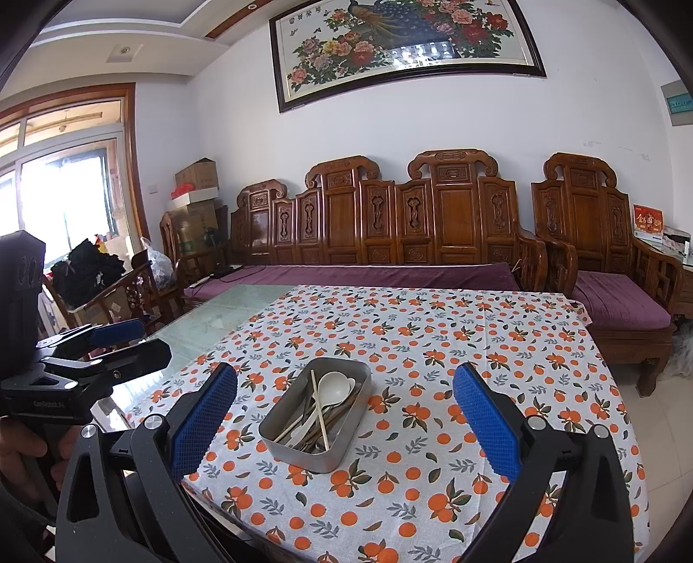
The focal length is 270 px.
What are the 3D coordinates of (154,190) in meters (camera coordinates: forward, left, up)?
(1.854, 1.749, 0.931)

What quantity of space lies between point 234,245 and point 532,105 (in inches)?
95.69

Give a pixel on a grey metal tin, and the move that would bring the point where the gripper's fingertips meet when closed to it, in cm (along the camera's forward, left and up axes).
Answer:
(299,456), offset (18.0, 6.3, -18.6)

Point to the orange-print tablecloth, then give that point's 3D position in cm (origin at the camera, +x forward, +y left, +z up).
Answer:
[476,346], at (53.1, -29.0, -12.0)

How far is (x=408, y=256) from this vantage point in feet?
4.926

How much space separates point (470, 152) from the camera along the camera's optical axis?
1212 millimetres

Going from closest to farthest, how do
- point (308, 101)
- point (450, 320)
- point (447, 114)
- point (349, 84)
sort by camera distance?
point (450, 320), point (447, 114), point (349, 84), point (308, 101)

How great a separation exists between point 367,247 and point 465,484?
1.447 metres

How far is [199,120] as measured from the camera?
6.396 feet

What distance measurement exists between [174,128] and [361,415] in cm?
285.5

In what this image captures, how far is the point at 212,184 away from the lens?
6.785 ft

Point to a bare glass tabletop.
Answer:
(216, 312)

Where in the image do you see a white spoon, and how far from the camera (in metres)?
(332, 385), 0.452 metres

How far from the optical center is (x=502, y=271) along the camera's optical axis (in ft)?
3.809

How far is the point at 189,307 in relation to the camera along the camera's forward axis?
1733mm

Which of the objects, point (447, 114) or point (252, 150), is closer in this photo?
point (447, 114)

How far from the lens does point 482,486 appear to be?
244mm

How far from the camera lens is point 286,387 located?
50.6 centimetres

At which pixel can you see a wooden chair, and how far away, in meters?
(129,295), 1.060 meters

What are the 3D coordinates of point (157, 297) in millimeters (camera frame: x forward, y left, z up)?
(1273, 1087, -29)

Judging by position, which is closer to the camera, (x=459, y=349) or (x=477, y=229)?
(x=459, y=349)

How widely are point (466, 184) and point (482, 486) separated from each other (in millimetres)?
1424
